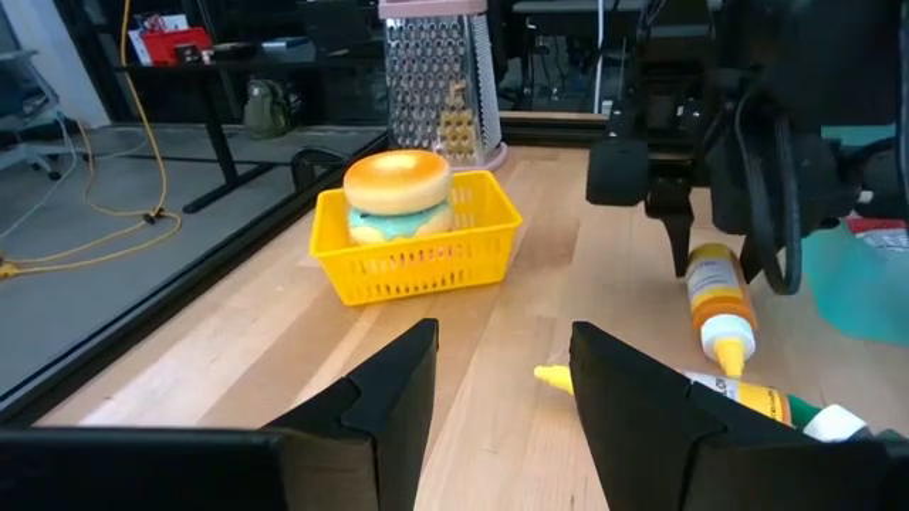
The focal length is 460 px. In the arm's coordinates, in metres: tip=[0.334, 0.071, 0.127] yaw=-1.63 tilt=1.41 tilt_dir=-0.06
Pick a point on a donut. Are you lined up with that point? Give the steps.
Donut: pixel (399, 179)
Where the gripper would land if lowered straight down: below the image
Error right in the image ≈ -0.054 m
Error up in the image ≈ 0.229 m
Image right, in the arm's axes = (cos(yaw), sin(yaw)) = (cos(-1.63), sin(-1.63)) = (-0.059, -0.998)
Image up, in the arm's axes = (-sin(yaw), cos(yaw)) = (0.998, -0.059)
Move = error right · image right + error up · image up = -0.054 · (-0.059, -0.998) + 0.229 · (0.998, -0.059) = (0.232, 0.040) m
New position = tip + move = (0.334, 0.071) + (0.232, 0.040) = (0.566, 0.111) m
Length of the move = √(0.232² + 0.040²) = 0.235 m
Lined up (within 0.02 m)? 0.235 ≥ 0.02, so no
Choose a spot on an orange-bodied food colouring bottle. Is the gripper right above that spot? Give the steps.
Orange-bodied food colouring bottle: pixel (717, 286)
Where the gripper would land if lowered straight down: below the image
Error right in the image ≈ 0.144 m
Error up in the image ≈ 0.151 m
Image right, in the arm's axes = (cos(yaw), sin(yaw)) = (cos(-1.63), sin(-1.63)) = (-0.059, -0.998)
Image up, in the arm's axes = (-sin(yaw), cos(yaw)) = (0.998, -0.059)
Move = error right · image right + error up · image up = 0.144 · (-0.059, -0.998) + 0.151 · (0.998, -0.059) = (0.142, -0.153) m
New position = tip + move = (0.334, 0.071) + (0.142, -0.153) = (0.476, -0.082) m
Length of the move = √(0.142² + (-0.153)²) = 0.209 m
Lined up (within 0.02 m)? 0.209 ≥ 0.02, so no
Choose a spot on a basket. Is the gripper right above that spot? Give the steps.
Basket: pixel (452, 260)
Where the gripper would land if lowered straight down: below the image
Error right in the image ≈ -0.019 m
Error up in the image ≈ 0.210 m
Image right, in the arm's axes = (cos(yaw), sin(yaw)) = (cos(-1.63), sin(-1.63)) = (-0.059, -0.998)
Image up, in the arm's axes = (-sin(yaw), cos(yaw)) = (0.998, -0.059)
Move = error right · image right + error up · image up = -0.019 · (-0.059, -0.998) + 0.210 · (0.998, -0.059) = (0.211, 0.007) m
New position = tip + move = (0.334, 0.071) + (0.211, 0.007) = (0.545, 0.078) m
Length of the move = √(0.211² + 0.007²) = 0.211 m
Lined up (within 0.02 m)? 0.211 ≥ 0.02, so no
